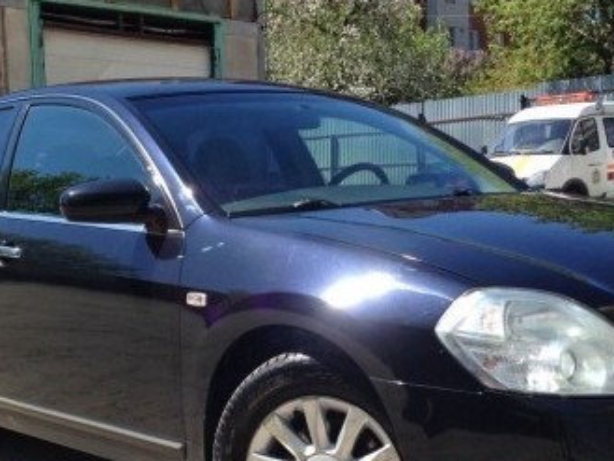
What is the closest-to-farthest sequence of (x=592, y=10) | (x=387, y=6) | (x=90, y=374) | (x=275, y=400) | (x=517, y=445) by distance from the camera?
(x=517, y=445) < (x=275, y=400) < (x=90, y=374) < (x=592, y=10) < (x=387, y=6)

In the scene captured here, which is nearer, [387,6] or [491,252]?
[491,252]

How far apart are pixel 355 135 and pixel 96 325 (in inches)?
50.2

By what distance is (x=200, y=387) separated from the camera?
331cm

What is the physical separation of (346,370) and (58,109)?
185 centimetres

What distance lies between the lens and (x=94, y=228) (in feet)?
12.3

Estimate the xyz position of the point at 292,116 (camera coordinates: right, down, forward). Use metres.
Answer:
(-0.06, -0.42, 4.11)

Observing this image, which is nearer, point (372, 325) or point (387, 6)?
point (372, 325)

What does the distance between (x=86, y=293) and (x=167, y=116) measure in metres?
0.68

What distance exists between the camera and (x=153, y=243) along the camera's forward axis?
3516mm

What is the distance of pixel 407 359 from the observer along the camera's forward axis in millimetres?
2772

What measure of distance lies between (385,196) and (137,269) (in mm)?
885

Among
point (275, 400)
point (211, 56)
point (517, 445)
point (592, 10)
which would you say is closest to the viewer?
point (517, 445)

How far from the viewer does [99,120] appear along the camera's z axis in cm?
399

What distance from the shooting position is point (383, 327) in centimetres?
283

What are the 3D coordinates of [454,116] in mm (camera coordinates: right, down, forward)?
(3916, -3018, 29210)

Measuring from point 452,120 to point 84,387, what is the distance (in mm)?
26095

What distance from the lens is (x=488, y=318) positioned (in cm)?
272

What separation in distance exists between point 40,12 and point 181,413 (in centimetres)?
1705

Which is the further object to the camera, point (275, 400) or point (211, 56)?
point (211, 56)

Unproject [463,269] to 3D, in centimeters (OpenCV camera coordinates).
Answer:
(41, 10, 284)

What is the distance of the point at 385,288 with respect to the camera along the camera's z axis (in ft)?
9.45

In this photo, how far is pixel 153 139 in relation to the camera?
372 centimetres
